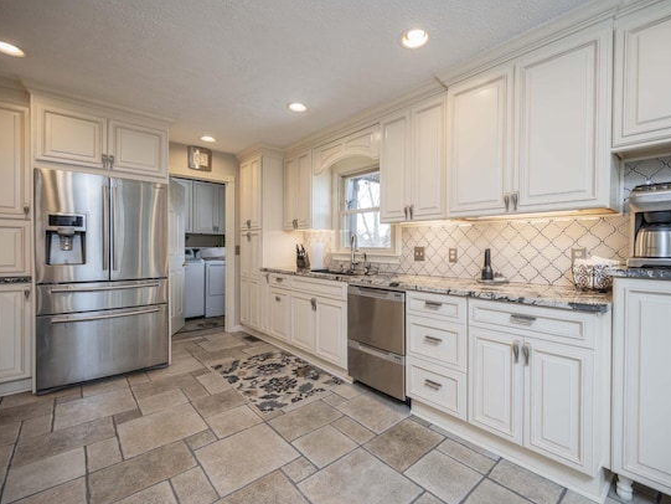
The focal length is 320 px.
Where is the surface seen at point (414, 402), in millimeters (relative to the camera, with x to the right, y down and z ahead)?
(578, 1086, 2255)

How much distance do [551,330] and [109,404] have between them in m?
3.04

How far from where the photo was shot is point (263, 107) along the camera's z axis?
9.63 ft

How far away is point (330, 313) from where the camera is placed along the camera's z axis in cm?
291

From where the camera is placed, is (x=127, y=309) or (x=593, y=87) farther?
(x=127, y=309)

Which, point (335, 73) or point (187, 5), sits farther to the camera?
point (335, 73)

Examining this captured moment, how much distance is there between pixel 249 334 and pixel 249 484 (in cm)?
287

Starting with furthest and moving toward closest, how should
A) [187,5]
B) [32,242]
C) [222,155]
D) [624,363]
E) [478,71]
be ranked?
[222,155]
[32,242]
[478,71]
[187,5]
[624,363]

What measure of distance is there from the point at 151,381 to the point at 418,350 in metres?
2.36

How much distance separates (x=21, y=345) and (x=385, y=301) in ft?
9.79

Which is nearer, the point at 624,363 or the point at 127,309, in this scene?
the point at 624,363

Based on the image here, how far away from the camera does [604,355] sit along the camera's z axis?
1419 millimetres

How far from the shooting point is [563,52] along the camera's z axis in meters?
1.71

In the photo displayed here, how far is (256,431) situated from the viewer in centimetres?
207

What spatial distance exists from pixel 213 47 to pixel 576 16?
2090mm

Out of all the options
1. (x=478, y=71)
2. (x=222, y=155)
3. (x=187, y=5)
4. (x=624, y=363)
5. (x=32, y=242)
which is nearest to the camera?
(x=624, y=363)

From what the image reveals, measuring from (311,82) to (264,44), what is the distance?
523 mm

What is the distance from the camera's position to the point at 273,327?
3.75 metres

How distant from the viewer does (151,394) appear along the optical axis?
265 centimetres

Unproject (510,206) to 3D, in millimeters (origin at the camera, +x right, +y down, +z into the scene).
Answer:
(1104, -284, 1943)

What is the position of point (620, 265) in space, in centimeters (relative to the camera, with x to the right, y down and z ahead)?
(160, 7, 170)

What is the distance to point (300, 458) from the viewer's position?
179 centimetres

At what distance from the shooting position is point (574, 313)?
4.77 feet
